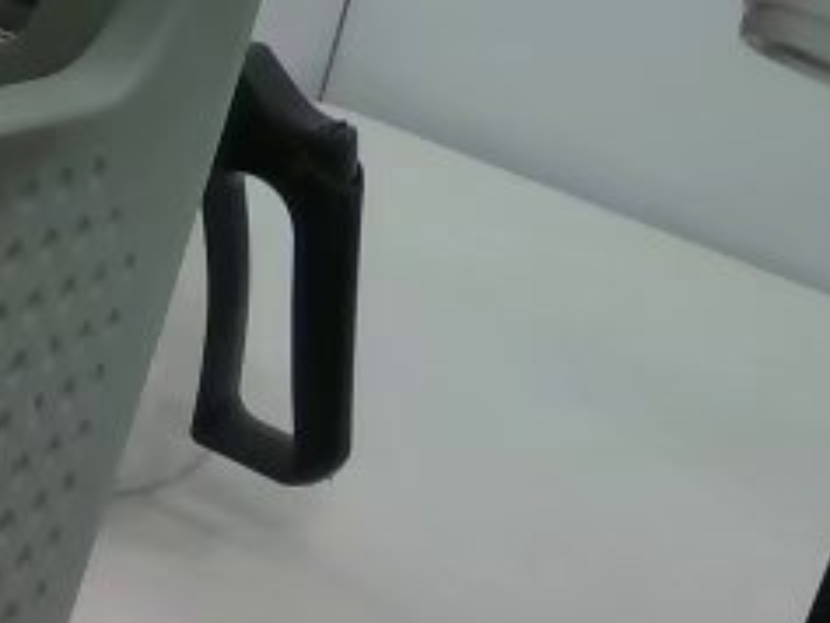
In a per-half count of items, which half's total, right or left, does the black looped handle add to?
=> Left
Someone sees this photo directly on a screen. Which half, right or left, should they look at to find the black looped handle?
=> Left
